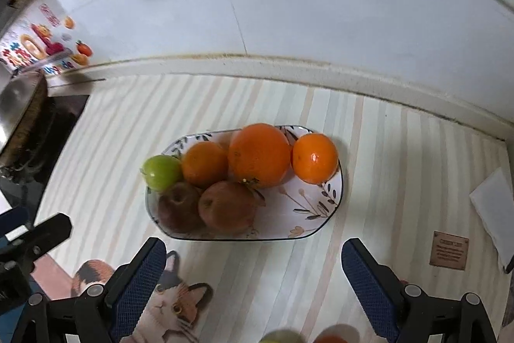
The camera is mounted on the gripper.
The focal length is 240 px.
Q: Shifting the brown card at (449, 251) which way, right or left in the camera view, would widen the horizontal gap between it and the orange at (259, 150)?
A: right
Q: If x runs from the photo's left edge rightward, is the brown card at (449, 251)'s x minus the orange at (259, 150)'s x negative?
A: no
